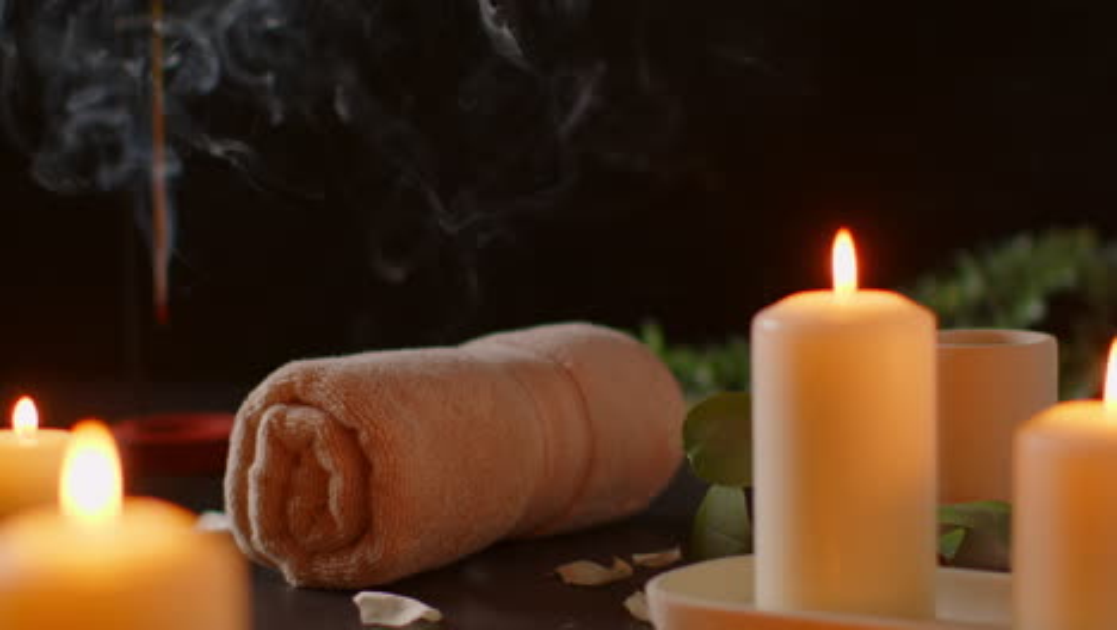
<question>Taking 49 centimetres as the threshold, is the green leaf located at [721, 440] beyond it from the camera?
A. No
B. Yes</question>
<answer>B</answer>
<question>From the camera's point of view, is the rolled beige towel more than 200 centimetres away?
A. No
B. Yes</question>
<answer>A</answer>
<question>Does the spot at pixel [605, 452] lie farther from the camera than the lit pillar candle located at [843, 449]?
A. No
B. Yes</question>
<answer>B</answer>
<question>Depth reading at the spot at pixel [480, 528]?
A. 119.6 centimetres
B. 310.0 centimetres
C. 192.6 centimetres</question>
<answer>A</answer>
